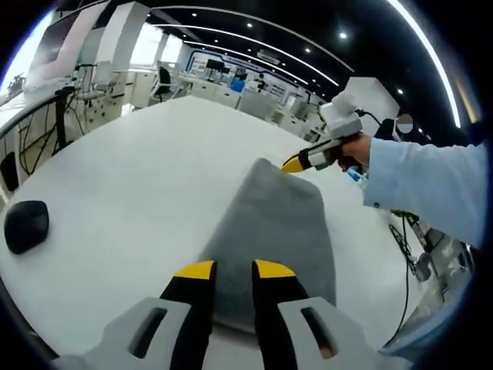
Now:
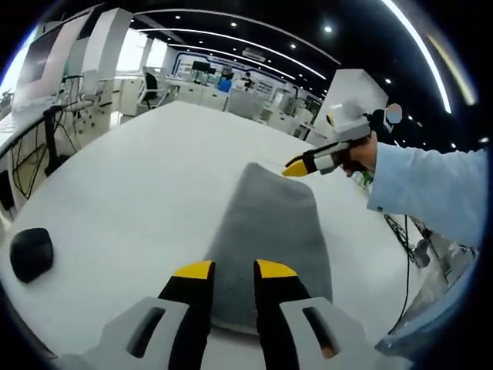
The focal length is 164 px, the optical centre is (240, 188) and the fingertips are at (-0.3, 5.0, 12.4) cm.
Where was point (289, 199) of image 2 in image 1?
[296, 197]
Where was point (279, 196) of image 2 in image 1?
[286, 194]
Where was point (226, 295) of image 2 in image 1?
[226, 288]
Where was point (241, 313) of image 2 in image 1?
[242, 310]
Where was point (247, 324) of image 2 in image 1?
[248, 323]
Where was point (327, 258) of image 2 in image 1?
[332, 256]
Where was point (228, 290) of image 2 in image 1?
[227, 282]
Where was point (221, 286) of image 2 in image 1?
[221, 277]
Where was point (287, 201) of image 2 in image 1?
[295, 199]
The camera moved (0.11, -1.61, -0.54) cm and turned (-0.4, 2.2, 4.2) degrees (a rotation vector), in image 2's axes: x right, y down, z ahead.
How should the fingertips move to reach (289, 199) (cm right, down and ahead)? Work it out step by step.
Same point in image 1: (296, 197)
Lens distortion: small
Corrected for the turn = (296, 197) rotated by (0.4, -2.2, -4.2) degrees = (290, 192)
Parallax in y = 192 - 199 = -7 px, too small to triangulate
Depth by eye ≈ 36.2 cm
Right of the camera ≈ 11.1 cm
Down from the camera ≈ 2.5 cm
Offset = (right, down, depth) - fingertips = (11.1, 2.5, 36.2) - (-0.3, 5.0, 12.4) = (11.4, -2.5, 23.8) cm
Between the fingers? no
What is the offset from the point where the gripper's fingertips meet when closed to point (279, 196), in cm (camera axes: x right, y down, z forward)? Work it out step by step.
Same point in image 1: (286, 194)
Lens distortion: small
Corrected for the turn = (286, 194) rotated by (0.4, -2.2, -4.2) degrees = (280, 190)
Parallax in y = 190 - 196 = -6 px, too small to triangulate
Depth by eye ≈ 35.6 cm
Right of the camera ≈ 8.5 cm
Down from the camera ≈ 1.9 cm
Offset = (right, down, depth) - fingertips = (8.5, 1.9, 35.6) - (-0.3, 5.0, 12.4) = (8.8, -3.1, 23.2) cm
Between the fingers? no
